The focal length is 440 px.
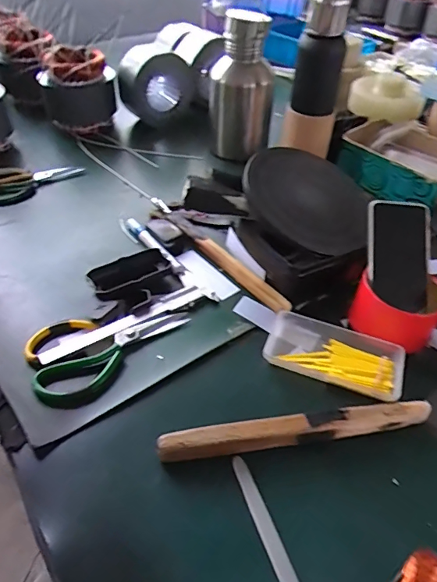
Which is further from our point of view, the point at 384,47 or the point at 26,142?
the point at 384,47

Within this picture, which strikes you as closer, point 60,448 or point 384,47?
point 60,448

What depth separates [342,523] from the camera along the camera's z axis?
399 millimetres

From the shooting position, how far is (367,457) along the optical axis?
44.2 cm

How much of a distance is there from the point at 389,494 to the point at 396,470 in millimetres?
26

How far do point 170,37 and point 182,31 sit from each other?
3.5cm

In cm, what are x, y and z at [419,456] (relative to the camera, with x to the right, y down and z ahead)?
(20.5, 16.9, 44.5)

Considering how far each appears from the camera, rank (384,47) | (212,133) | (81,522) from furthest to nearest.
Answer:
(384,47), (212,133), (81,522)

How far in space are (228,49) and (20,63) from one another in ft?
1.764

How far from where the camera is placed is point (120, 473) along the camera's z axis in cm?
42.0

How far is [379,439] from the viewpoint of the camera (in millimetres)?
455

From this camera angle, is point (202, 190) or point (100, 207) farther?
point (100, 207)

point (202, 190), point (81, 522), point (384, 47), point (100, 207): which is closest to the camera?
point (81, 522)

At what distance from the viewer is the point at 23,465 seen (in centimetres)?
42.3

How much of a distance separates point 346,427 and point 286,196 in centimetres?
31.8

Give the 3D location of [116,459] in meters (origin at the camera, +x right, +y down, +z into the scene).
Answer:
(-0.100, 0.165, 0.428)

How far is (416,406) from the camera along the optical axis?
45.8 cm

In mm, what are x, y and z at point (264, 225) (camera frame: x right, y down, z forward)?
(67, -96, 642)

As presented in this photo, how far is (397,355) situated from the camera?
0.518 metres

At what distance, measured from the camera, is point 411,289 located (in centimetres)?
58.1

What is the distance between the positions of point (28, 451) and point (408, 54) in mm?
1435

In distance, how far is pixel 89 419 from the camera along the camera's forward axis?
1.499 ft
